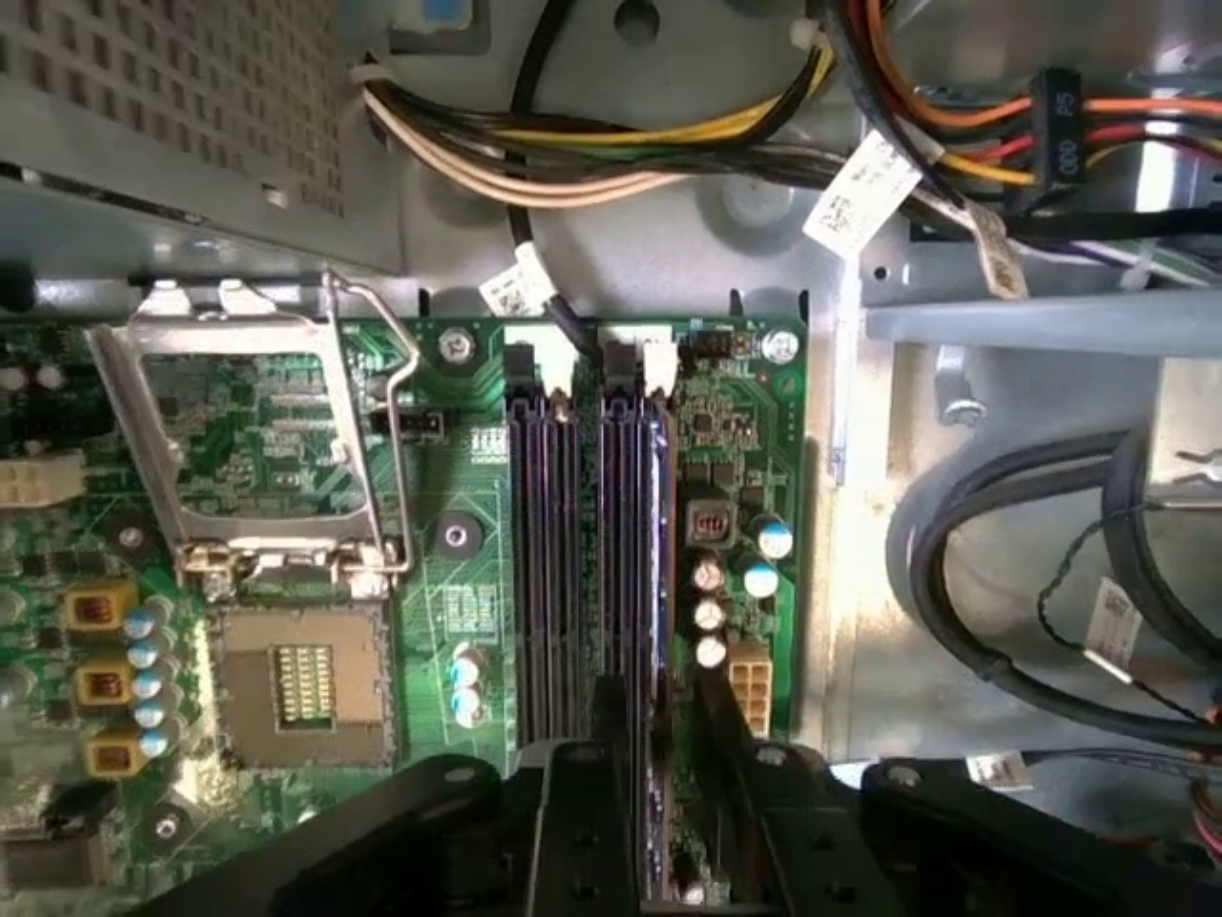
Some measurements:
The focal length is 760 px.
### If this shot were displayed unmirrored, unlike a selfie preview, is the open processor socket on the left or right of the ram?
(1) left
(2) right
(1)

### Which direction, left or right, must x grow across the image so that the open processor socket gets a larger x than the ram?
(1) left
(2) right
(1)

